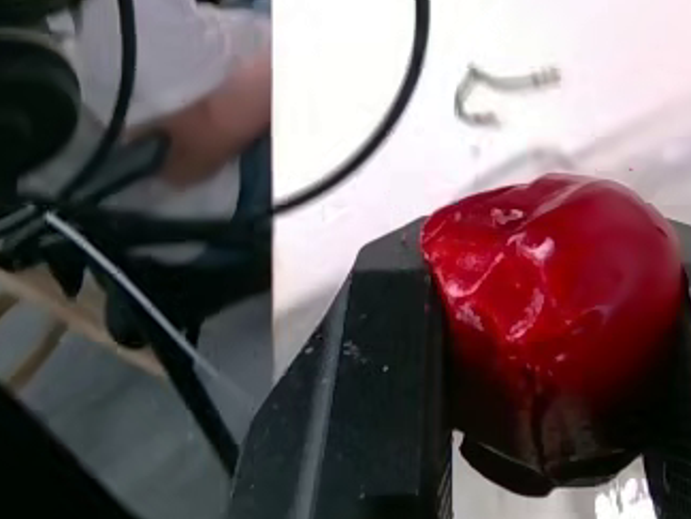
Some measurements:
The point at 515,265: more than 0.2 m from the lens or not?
No.

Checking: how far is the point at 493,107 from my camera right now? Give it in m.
0.363 m.

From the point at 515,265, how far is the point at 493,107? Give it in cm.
30.4 cm.

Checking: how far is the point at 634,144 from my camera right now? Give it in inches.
11.5 in.

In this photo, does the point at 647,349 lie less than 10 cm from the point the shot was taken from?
Yes.

